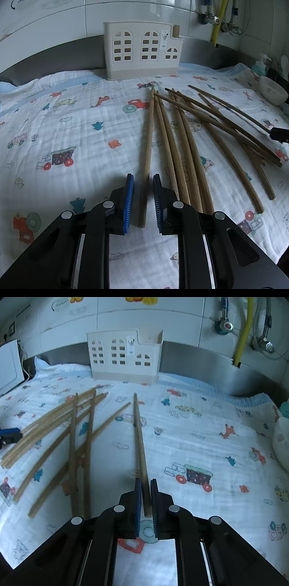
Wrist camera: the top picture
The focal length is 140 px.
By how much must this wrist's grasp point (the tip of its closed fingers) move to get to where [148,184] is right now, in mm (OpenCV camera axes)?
(4, 3, -7)

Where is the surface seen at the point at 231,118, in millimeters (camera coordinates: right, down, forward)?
(155, -47, 205)

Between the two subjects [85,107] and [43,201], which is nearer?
[43,201]

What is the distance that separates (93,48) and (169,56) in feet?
0.660

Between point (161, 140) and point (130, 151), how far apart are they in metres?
0.038

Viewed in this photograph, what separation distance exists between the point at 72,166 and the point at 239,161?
0.648ft

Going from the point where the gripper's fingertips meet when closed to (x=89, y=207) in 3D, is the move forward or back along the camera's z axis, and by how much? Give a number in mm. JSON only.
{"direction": "back", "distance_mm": 24}

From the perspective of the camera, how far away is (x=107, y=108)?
0.677 ft

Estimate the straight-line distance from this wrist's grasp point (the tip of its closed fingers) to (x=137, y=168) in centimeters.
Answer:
1.3

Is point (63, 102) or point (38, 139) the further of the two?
point (63, 102)

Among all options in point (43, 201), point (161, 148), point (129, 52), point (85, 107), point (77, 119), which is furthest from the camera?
point (129, 52)

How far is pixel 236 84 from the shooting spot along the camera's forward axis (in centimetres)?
33.5

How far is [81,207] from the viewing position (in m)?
0.106

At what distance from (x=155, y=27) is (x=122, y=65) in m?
0.115

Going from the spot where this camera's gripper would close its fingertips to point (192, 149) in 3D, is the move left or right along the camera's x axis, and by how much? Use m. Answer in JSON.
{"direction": "right", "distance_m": 0.056}

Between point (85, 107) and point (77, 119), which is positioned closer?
point (77, 119)

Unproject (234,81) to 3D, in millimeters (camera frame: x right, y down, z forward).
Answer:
(305, -212, 355)

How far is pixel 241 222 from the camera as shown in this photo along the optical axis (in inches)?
3.63

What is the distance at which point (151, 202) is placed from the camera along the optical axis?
4.46 inches

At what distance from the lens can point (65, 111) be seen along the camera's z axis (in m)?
0.202

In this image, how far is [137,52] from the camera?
251mm

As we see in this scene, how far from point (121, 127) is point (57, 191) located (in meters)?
0.110

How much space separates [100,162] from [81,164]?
22 millimetres

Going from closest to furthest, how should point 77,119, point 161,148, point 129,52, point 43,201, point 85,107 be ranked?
point 43,201
point 161,148
point 77,119
point 85,107
point 129,52

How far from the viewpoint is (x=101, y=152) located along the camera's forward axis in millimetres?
148

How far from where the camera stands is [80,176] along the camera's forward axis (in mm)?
126

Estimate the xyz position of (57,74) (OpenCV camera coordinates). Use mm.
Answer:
(-227, -182, 269)
